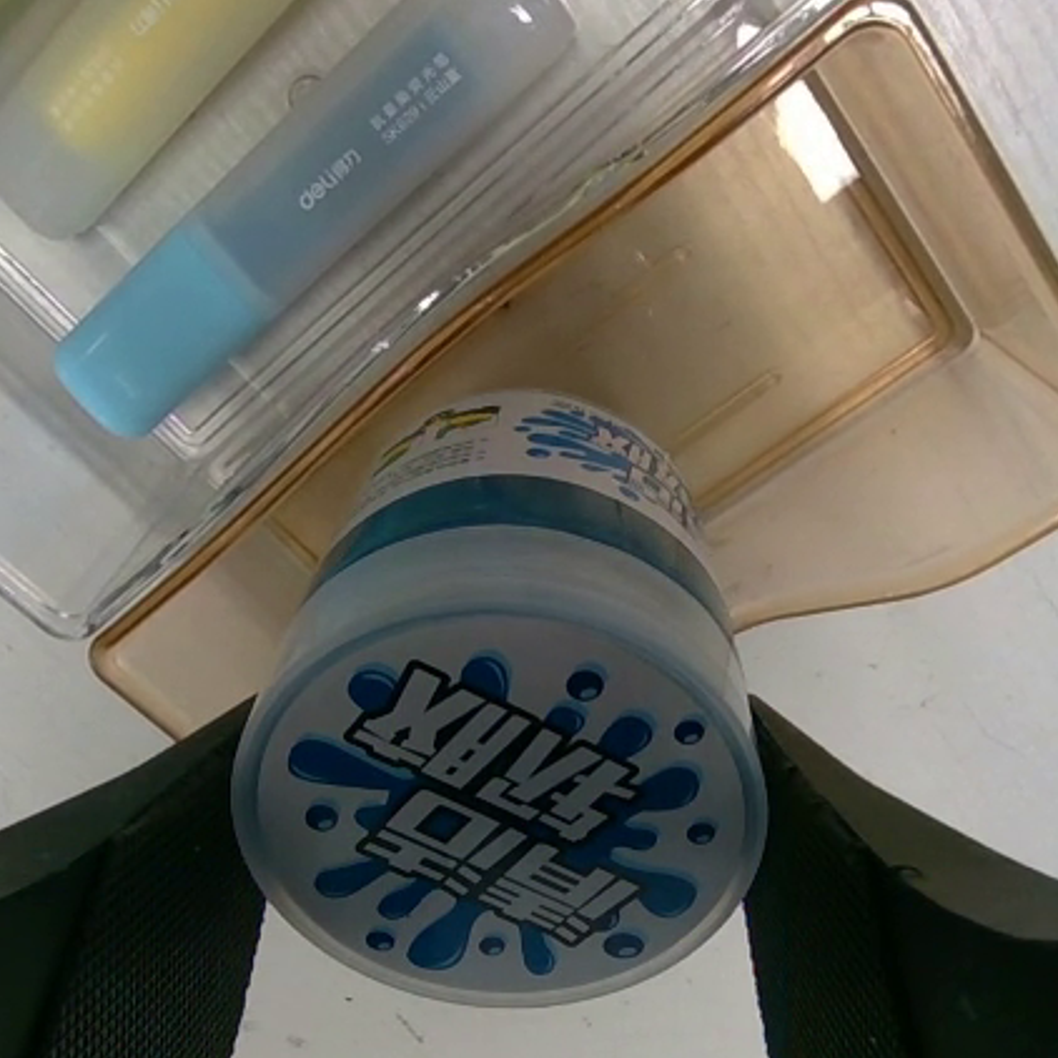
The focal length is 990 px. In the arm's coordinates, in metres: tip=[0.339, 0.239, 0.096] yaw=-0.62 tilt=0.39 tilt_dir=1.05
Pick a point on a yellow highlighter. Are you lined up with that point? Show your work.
Yellow highlighter: at (141, 53)
Spot straight below the gripper: (510, 710)
Error right in the picture ≈ -0.068 m
Error up in the picture ≈ 0.088 m
Picture right, in the arm's axes = (cos(yaw), sin(yaw)) = (cos(-0.62), sin(-0.62)) = (0.814, -0.581)
Picture up, in the arm's axes = (-sin(yaw), cos(yaw)) = (0.581, 0.814)
Move = error right × picture right + error up × picture up = -0.068 × (0.814, -0.581) + 0.088 × (0.581, 0.814) = (-0.004, 0.111) m
New position = tip + move = (0.339, 0.239) + (-0.004, 0.111) = (0.335, 0.350) m
Length of the move = √((-0.004)² + 0.111²) = 0.111 m
Lined up (within 0.02 m)? 0.111 ≥ 0.02, so no
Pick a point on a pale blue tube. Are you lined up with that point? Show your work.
Pale blue tube: at (460, 48)
Spot straight below the gripper: (510, 710)
Error right in the picture ≈ -0.013 m
Error up in the picture ≈ 0.089 m
Picture right, in the arm's axes = (cos(yaw), sin(yaw)) = (cos(-0.62), sin(-0.62)) = (0.814, -0.581)
Picture up, in the arm's axes = (-sin(yaw), cos(yaw)) = (0.581, 0.814)
Move = error right × picture right + error up × picture up = -0.013 × (0.814, -0.581) + 0.089 × (0.581, 0.814) = (0.041, 0.080) m
New position = tip + move = (0.339, 0.239) + (0.041, 0.080) = (0.380, 0.319) m
Length of the move = √(0.041² + 0.080²) = 0.090 m
Lined up (within 0.02 m)? 0.090 ≥ 0.02, so no
